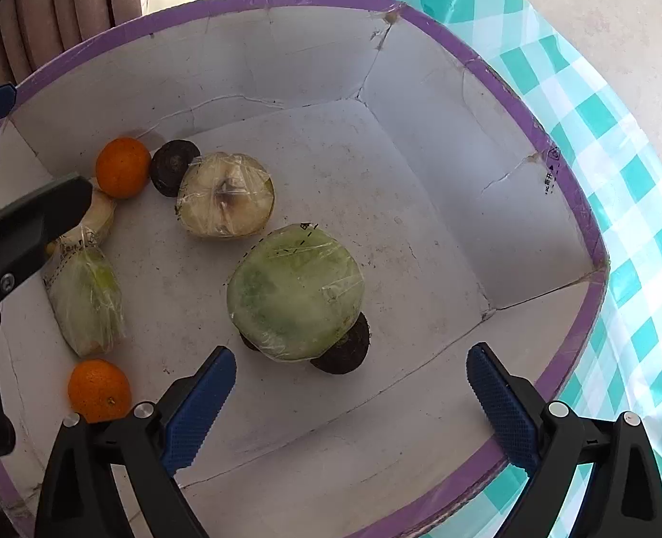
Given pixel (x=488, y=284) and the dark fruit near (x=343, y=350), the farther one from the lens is pixel (x=488, y=284).
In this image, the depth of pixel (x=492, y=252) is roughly 20.2 centimeters.
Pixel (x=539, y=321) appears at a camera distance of 13.7 centimeters.
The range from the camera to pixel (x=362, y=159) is 23.6 centimeters.
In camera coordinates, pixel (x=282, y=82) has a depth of 20.7 centimeters.
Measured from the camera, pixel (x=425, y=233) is 22.6 centimeters away.
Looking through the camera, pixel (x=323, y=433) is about 15.6 centimeters away.
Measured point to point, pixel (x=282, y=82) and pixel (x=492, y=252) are 21.8 centimeters apart.
